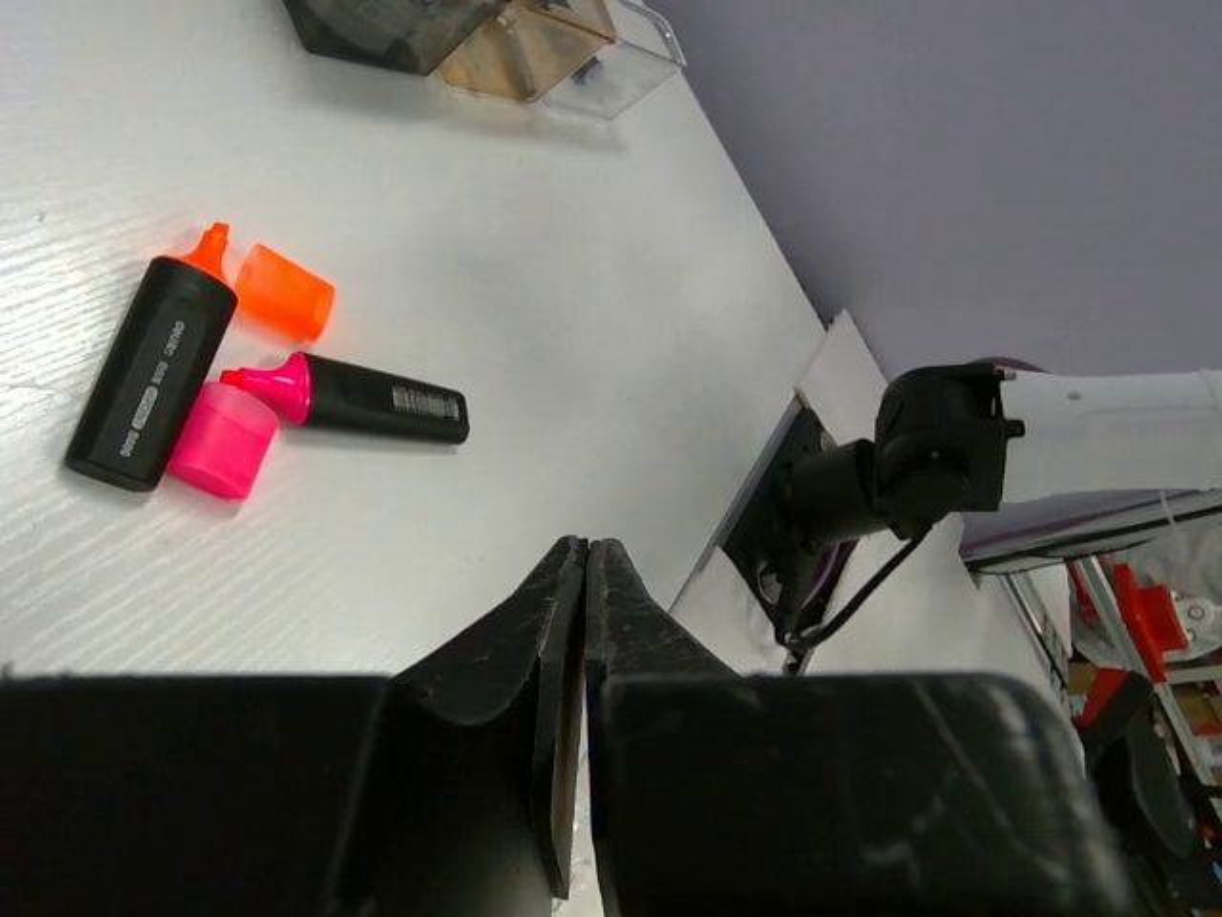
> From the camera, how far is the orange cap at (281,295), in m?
0.264
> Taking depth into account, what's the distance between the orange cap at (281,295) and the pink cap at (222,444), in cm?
6.3
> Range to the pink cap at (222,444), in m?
0.232
